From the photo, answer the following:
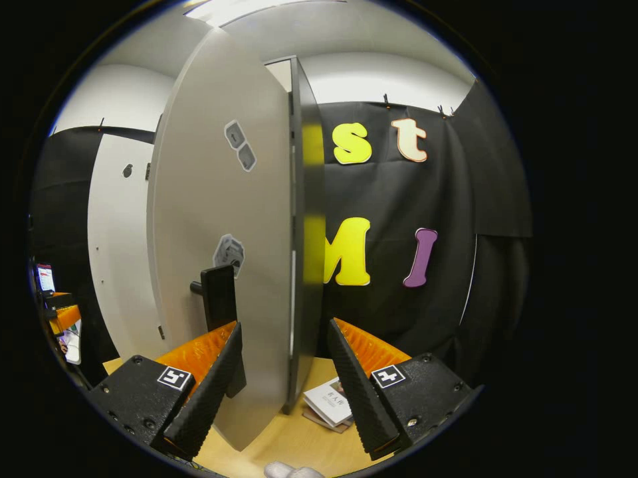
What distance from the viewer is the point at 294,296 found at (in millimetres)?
349

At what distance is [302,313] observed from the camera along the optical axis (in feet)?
1.17

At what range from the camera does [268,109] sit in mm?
241

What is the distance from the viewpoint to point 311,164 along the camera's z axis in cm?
38.3

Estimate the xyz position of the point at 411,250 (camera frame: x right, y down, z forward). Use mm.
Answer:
(417, 48, 823)

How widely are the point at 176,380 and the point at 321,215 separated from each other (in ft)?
1.54

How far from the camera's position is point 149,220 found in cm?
10.0

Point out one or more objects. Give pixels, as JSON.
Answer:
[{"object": "black handle", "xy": [217, 299]}]

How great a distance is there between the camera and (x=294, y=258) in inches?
13.46

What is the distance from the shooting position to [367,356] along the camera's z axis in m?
0.09

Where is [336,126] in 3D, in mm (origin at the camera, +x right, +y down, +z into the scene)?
(118, -611, 805)

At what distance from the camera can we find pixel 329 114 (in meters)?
0.80

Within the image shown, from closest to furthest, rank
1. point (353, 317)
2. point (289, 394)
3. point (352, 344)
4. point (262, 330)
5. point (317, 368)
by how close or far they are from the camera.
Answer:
point (352, 344) → point (262, 330) → point (289, 394) → point (317, 368) → point (353, 317)

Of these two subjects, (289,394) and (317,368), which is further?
(317,368)

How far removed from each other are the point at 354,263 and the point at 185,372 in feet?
2.73

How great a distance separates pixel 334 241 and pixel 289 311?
0.54 m

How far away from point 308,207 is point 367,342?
287 millimetres

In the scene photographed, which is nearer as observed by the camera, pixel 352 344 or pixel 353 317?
pixel 352 344
